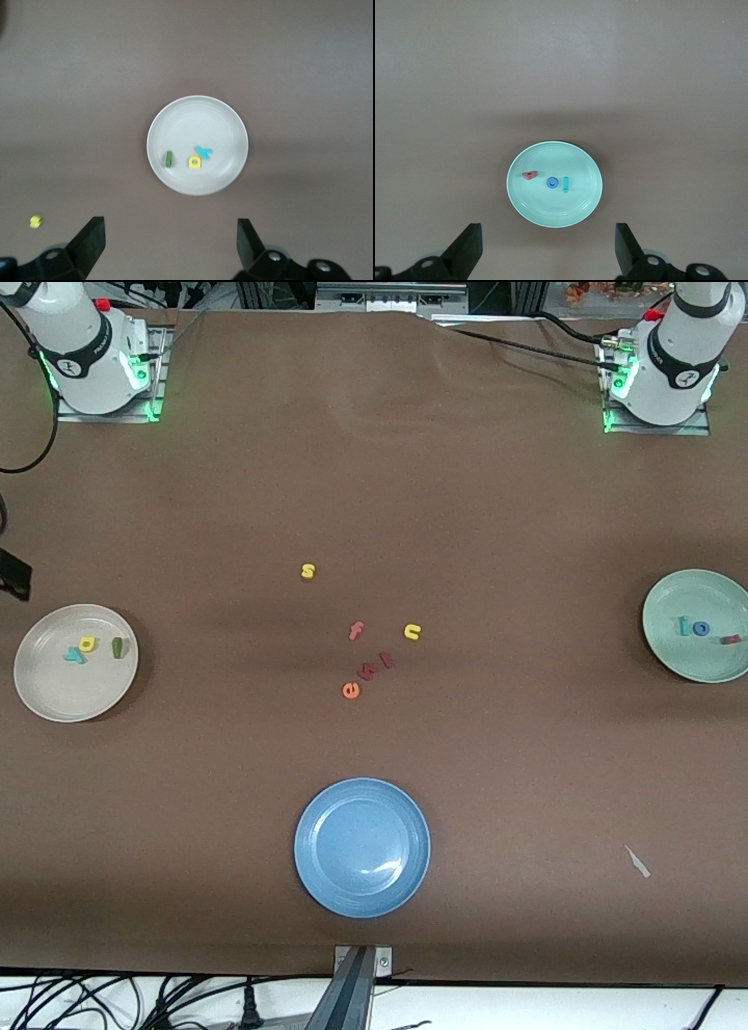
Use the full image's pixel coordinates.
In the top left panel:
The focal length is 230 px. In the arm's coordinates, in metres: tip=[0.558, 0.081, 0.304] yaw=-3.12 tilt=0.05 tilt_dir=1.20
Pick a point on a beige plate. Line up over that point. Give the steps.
Beige plate: pixel (192, 119)
Spot straight below the gripper: (183, 147)
Offset right in the picture ≈ 0.018 m
Offset up in the picture ≈ 0.055 m
Picture right, in the arm's axes = (cos(yaw), sin(yaw)) = (cos(-3.12), sin(-3.12)) = (-1.000, -0.022)
Picture up, in the arm's axes = (-sin(yaw), cos(yaw)) = (0.022, -1.000)
Move = offset right × picture right + offset up × picture up = 0.018 × (-1.000, -0.022) + 0.055 × (0.022, -1.000) = (-0.017, -0.055) m
Goal = tip + move = (0.558, 0.081) + (-0.017, -0.055) = (0.541, 0.026) m
Length of the move = √((-0.017)² + (-0.055)²) = 0.058 m
Lined up to begin with (within 0.02 m)? 0.058 ≥ 0.02, so no
